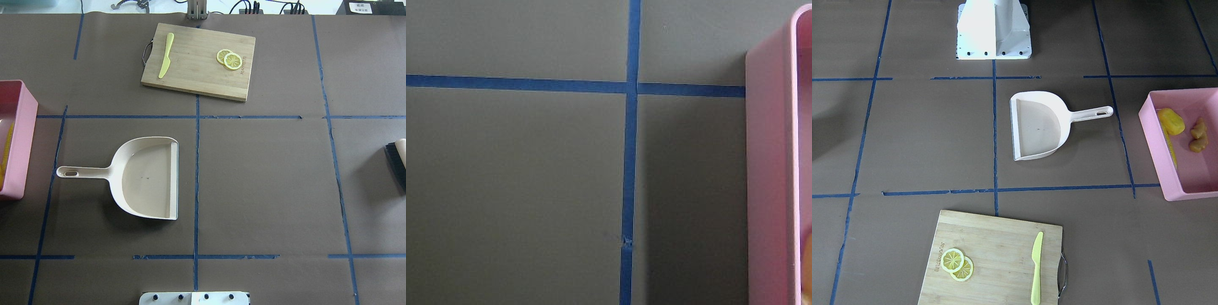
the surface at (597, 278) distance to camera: 38.2 cm
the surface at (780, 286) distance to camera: 31.0 cm
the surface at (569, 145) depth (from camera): 37.6 cm
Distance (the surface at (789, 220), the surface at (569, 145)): 18.3 cm
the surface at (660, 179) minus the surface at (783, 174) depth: 8.2 cm
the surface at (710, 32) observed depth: 37.6 cm
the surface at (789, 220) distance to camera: 28.9 cm
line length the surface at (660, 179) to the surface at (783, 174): 11.0 cm
